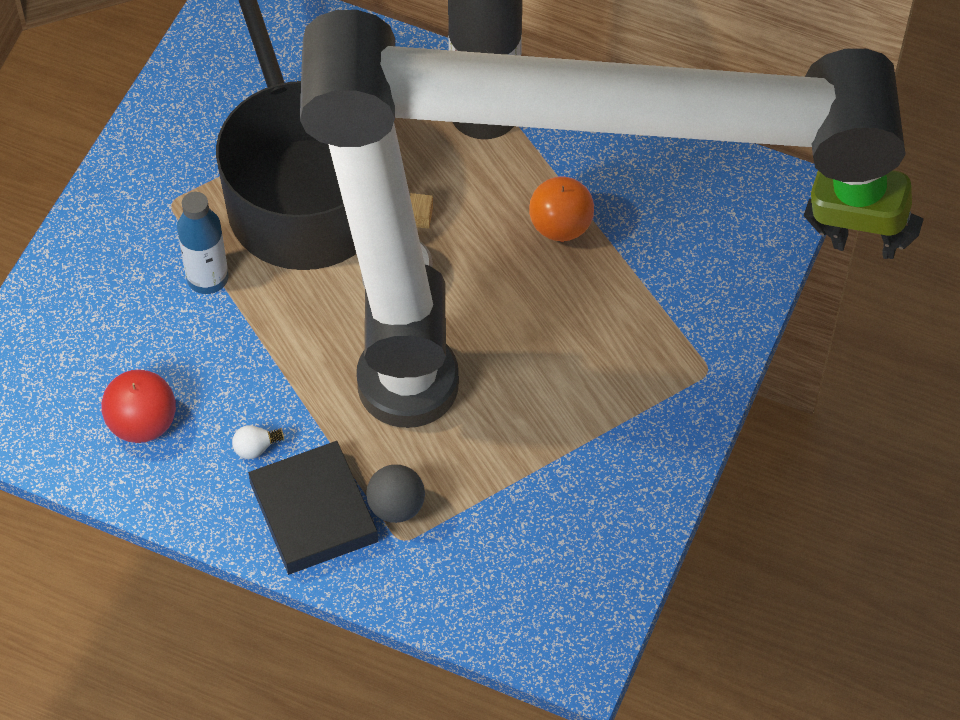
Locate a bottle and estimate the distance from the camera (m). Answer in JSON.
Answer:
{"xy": [202, 245], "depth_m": 2.752}

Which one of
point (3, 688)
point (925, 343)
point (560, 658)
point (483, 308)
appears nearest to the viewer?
point (560, 658)

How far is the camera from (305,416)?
2750 millimetres

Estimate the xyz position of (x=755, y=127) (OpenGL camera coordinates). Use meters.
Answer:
(0.267, 0.225, -2.303)

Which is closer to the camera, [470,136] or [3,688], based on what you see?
[470,136]

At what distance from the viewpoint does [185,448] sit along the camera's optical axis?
272.8 cm

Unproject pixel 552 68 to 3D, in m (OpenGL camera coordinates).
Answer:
(0.069, 0.279, -2.279)

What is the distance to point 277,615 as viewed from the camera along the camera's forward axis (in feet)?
11.267

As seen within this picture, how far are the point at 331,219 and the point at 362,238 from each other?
319 millimetres

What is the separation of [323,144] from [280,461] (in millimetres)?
465

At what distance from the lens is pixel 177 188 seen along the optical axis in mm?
2920

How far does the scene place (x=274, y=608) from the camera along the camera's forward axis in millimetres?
3440

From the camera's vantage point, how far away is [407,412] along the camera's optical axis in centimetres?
271.4

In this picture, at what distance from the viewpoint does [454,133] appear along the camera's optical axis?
296.5 cm

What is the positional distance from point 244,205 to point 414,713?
91.0 centimetres

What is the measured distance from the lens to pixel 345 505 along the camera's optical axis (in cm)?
265.8

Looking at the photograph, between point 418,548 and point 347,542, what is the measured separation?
0.271 ft

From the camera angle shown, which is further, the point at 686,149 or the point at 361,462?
the point at 686,149

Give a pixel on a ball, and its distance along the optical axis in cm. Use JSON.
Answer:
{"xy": [395, 493], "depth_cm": 262.7}
